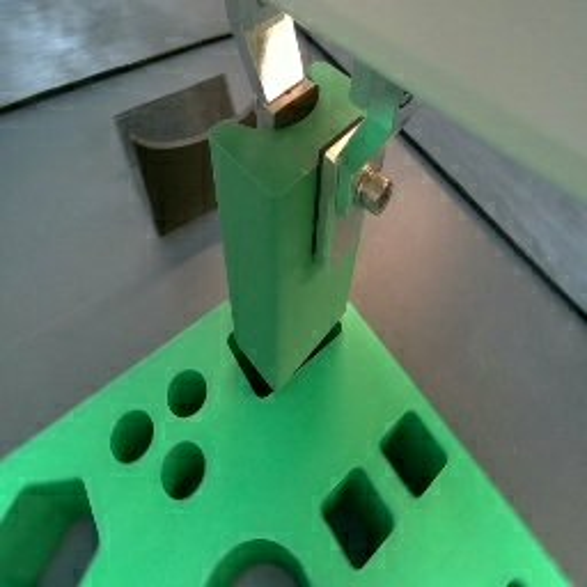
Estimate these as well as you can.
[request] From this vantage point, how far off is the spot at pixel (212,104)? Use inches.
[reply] About 14.7 inches from the camera.
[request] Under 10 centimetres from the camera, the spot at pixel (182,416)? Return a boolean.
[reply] false
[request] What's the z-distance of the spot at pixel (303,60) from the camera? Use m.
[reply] Estimated at 0.461 metres.
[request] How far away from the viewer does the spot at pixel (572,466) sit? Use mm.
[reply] About 228 millimetres from the camera.
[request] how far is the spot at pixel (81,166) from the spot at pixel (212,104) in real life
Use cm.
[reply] It's about 14.1 centimetres.
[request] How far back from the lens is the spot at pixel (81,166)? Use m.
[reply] That's 0.362 metres.
